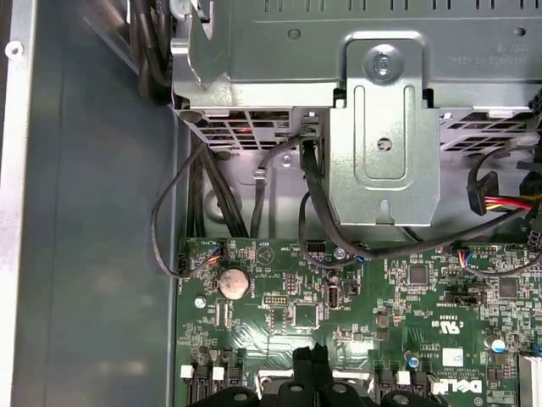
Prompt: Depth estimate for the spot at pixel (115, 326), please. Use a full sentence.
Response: Seen from the camera, the spot at pixel (115, 326) lies at a depth of 15.5 centimetres.

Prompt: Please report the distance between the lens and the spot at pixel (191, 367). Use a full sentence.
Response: The spot at pixel (191, 367) sits 21.2 centimetres from the camera.

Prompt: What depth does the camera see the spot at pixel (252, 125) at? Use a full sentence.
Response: The spot at pixel (252, 125) has a depth from the camera of 18.2 centimetres.

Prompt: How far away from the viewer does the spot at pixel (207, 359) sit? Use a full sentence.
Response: Relative to the camera, the spot at pixel (207, 359) sits at a depth of 22.7 centimetres.

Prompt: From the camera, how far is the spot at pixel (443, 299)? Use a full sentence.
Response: From the lens, the spot at pixel (443, 299) is about 22.3 centimetres away.

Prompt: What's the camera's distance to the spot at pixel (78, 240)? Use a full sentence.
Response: The distance between the lens and the spot at pixel (78, 240) is 12.7 centimetres.

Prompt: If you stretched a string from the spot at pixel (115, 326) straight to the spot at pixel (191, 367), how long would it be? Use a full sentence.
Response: Measured point to point, the spot at pixel (115, 326) and the spot at pixel (191, 367) are 7.7 centimetres apart.

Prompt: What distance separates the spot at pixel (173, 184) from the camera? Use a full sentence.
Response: The spot at pixel (173, 184) has a depth from the camera of 20.9 centimetres.

